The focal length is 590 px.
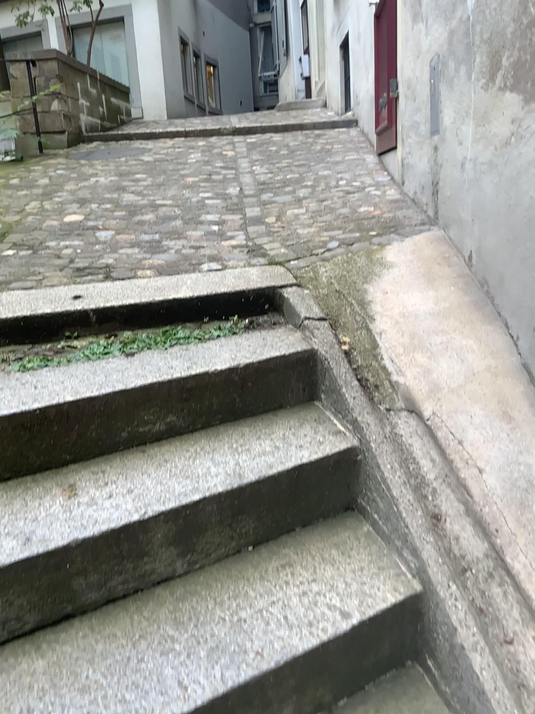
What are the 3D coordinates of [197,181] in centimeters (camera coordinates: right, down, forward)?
(-45, -110, 388)

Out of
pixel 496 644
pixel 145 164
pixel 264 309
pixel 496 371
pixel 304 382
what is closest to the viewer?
pixel 496 644

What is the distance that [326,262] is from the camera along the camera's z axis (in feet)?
7.74

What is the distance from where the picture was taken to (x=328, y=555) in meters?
1.36

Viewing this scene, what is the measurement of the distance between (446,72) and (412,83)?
72 cm

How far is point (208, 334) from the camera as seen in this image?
1.87 metres

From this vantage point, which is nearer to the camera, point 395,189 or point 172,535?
point 172,535

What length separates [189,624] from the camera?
1.16 meters

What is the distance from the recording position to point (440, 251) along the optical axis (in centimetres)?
230

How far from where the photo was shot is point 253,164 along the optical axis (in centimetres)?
427

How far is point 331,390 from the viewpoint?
1.71 m

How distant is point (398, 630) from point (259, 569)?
32cm

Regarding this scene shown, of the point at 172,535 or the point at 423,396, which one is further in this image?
the point at 423,396

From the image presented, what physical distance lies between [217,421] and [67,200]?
8.01 feet

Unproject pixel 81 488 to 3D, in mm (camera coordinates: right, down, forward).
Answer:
(-418, 313, 1334)

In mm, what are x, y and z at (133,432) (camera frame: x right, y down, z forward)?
(-347, 218, 1552)

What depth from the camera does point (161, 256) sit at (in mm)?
2510

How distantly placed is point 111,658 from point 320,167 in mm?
3476

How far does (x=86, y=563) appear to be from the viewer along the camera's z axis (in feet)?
3.98

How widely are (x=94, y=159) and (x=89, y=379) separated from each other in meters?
3.83

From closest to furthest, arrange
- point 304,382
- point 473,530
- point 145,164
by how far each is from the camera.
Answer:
point 473,530
point 304,382
point 145,164

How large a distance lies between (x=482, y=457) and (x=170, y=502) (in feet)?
2.39

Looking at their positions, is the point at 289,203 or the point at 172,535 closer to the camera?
the point at 172,535
